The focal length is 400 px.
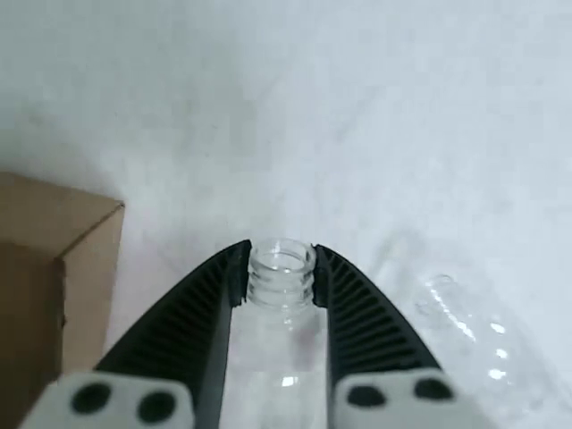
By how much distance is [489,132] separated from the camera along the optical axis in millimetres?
153

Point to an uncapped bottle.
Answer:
(281,280)

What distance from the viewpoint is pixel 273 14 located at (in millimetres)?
137

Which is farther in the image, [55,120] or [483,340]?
[483,340]

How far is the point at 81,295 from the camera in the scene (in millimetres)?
132

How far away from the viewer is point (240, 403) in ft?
0.616

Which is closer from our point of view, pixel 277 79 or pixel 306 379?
pixel 277 79

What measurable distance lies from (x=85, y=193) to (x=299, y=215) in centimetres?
8.3

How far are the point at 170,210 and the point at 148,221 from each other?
10mm

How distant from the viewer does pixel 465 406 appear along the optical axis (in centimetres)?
7.3

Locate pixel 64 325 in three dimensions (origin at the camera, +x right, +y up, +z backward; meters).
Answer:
(-0.069, -0.034, -0.122)

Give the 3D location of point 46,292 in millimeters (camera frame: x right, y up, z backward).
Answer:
(-69, -22, -113)

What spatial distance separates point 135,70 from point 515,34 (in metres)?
0.134

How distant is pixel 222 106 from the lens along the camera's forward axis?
147 millimetres

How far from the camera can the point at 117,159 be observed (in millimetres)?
153

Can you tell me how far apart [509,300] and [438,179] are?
0.217ft

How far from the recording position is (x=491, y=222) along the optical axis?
0.543 ft
